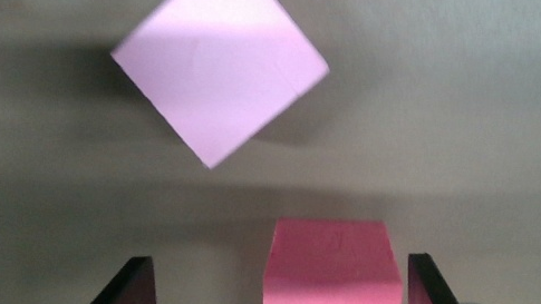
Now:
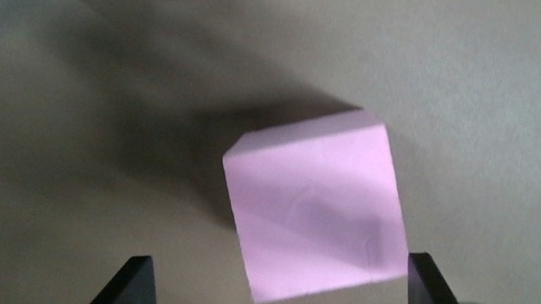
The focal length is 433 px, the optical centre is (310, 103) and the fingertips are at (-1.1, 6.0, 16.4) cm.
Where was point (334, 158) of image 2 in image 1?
[204, 2]
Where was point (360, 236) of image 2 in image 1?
[267, 61]
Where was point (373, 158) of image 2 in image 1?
out of view
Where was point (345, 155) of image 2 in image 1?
out of view
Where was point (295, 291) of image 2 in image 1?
[238, 139]
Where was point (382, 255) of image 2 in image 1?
[295, 68]
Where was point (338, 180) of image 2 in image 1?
[219, 20]
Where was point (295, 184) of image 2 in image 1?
[183, 42]
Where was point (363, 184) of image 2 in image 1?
[243, 13]
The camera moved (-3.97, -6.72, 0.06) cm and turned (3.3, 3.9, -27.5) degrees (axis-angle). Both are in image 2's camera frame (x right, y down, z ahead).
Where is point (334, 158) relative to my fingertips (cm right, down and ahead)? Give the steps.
Match in image 1: (204, 2)
Lens distortion: small
Without the rotation = (204, 2) rotated by (-3.3, -3.9, 27.5) degrees = (228, -18)
Disparity in y = -18 - 158 = -176 px
Pixels from centre = -18 - 103 = -121 px
Depth = (focal length × move down - pixels from centre × move ahead) / disparity = (433 × (-6.72) - (-121) × 0.06) / (-176) = (-2909.76 - (-7.26)) / (-176) = -2902.5 / (-176) = 16.5 cm
Right of the camera = (x - centre x) × depth / focal length = (334 - 310) × 16.5 / 433 = 0.9 cm
Down from the camera = (y - centre y) × depth / focal length = (158 - 103) × 16.5 / 433 = 2.1 cm
Offset = (right, down, depth) - fingertips = (0.9, 2.1, 16.5) - (-1.1, 6.0, 16.4) = (2.0, -3.9, 0.1) cm
Would closing now pinch that exact spot? no
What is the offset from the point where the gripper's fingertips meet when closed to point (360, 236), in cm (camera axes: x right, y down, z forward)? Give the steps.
Match in image 1: (267, 61)
Lens distortion: small
Without the rotation = (267, 61) rotated by (-3.3, -3.9, 27.5) degrees = (257, 63)
Disparity in y = 63 - 236 = -173 px
Pixels from centre = 63 - 103 = -40 px
Depth = (focal length × move down - pixels from centre × move ahead) / disparity = (433 × (-6.72) - (-40) × 0.06) / (-173) = (-2909.76 - (-2.4)) / (-173) = -2907.36 / (-173) = 16.8 cm
Right of the camera = (x - centre x) × depth / focal length = (360 - 310) × 16.8 / 433 = 1.9 cm
Down from the camera = (y - centre y) × depth / focal length = (236 - 103) × 16.8 / 433 = 5.2 cm
Offset = (right, down, depth) - fingertips = (1.9, 5.2, 16.8) - (-1.1, 6.0, 16.4) = (3.0, -0.8, 0.4) cm
Would closing now pinch that exact spot? maybe
